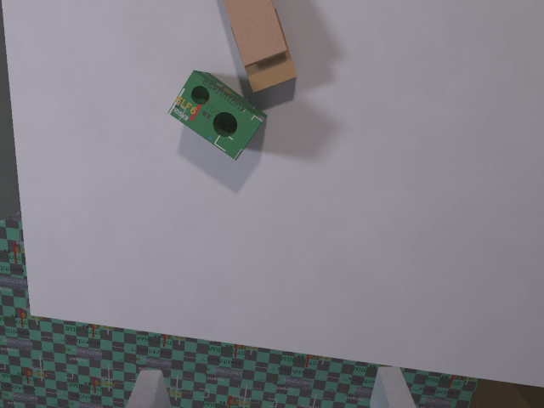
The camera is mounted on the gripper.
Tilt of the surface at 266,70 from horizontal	0 deg
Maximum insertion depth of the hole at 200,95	0.017 m
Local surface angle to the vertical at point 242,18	77 deg
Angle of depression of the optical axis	72 deg
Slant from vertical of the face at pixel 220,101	90 deg
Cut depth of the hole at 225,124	0.035 m
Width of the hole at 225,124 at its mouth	0.023 m
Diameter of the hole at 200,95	0.016 m
